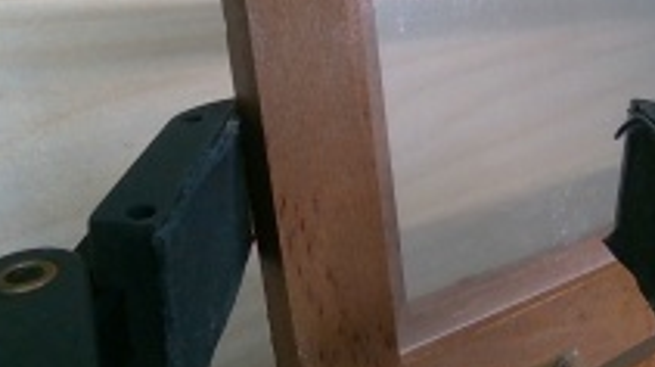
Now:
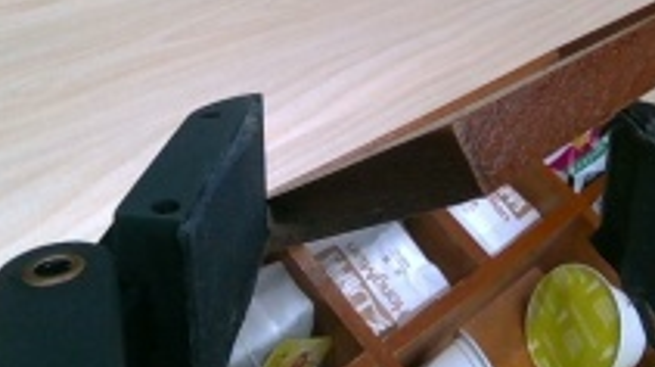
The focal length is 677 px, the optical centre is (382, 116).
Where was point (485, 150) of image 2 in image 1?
moved
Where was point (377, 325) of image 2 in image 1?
out of view
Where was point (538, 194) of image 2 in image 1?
out of view
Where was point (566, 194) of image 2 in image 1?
out of view
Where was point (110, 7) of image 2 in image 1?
out of view
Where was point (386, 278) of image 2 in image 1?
out of view
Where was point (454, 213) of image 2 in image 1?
out of view
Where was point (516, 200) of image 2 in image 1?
out of view
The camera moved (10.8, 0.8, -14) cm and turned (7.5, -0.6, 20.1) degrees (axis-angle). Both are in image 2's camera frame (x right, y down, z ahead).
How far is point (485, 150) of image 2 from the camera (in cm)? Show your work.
Same point in image 1: it moved, so can't triangulate
Depth by eye ≈ 7.6 cm
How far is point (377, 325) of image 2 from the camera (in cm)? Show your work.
Same point in image 1: out of view, so can't triangulate
Depth by eye ≈ 26.4 cm
